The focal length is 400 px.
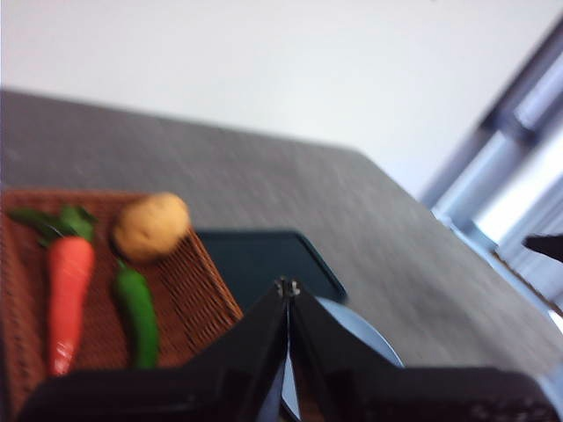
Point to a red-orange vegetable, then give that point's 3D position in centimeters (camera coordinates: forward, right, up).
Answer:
(68, 294), at (35.3, -19.3, -7.3)

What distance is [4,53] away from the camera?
1.978ft

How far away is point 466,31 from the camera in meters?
1.11

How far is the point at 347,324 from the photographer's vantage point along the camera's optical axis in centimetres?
55.0

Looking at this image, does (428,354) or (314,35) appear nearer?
(428,354)

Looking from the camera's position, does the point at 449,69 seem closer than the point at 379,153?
Yes

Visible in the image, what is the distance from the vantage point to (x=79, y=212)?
1.370 feet

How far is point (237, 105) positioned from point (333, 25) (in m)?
0.28

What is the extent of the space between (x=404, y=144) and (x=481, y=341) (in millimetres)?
795

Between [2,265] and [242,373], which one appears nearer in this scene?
[242,373]

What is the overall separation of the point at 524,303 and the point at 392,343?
518mm

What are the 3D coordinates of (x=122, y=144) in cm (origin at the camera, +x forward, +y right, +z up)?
(65.5, -27.0, 10.9)

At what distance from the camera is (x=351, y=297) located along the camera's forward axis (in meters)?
0.62

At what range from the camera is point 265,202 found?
0.72 m

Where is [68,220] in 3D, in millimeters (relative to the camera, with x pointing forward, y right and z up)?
(405, -221, -9)

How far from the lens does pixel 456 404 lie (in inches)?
2.03

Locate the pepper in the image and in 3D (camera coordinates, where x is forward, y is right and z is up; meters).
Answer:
(137, 314), at (0.372, -0.139, -0.095)

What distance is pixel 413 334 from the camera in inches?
24.57

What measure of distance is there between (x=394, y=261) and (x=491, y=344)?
216 millimetres
